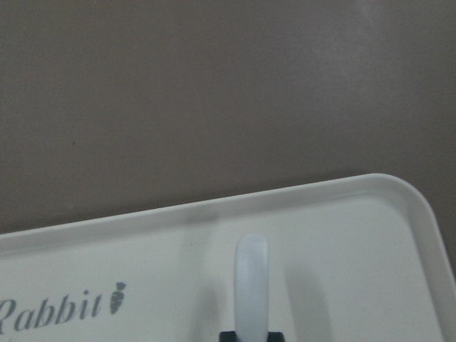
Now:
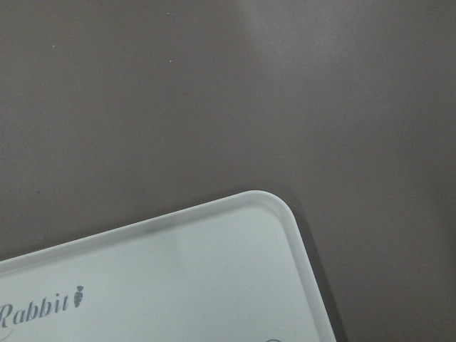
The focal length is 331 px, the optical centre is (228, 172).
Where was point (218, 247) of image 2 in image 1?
[322, 248]
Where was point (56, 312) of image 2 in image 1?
[82, 318]
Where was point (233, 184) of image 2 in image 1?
[342, 164]
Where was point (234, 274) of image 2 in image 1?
[344, 288]
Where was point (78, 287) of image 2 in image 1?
[118, 284]
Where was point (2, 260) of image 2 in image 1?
[8, 233]
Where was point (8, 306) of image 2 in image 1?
[10, 302]
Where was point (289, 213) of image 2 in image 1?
[427, 210]
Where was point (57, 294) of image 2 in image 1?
[86, 292]
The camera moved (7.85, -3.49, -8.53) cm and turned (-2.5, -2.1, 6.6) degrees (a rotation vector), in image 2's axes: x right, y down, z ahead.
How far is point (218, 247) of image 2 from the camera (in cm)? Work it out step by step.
Same point in image 1: (322, 248)
Lens distortion: small
With the camera's turn undone = (322, 248) rotated by (2.5, 2.1, -6.6) degrees = (342, 222)
Parallax in x = 342 − 218 = 124 px
Pixels from centre = 342 − 228 = 114 px
Depth = (focal length × move right − pixels from centre × move ahead) / parallax = (331 × 7.85 − 114 × (-8.53)) / 124 = (2598.35 − (-972.42)) / 124 = 3570.77 / 124 = 28.8 cm
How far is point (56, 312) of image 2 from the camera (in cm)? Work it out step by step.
Same point in image 1: (82, 318)
Lens distortion: small
With the camera's turn undone = (82, 318) rotated by (2.5, 2.1, -6.6) degrees = (115, 314)
Parallax in x = 115 − 56 = 59 px
Pixels from centre = 115 − 228 = -113 px
Depth = (focal length × move right − pixels from centre × move ahead) / parallax = (331 × 7.85 − (-113) × (-8.53)) / 59 = (2598.35 − 963.89) / 59 = 1634.46 / 59 = 27.7 cm
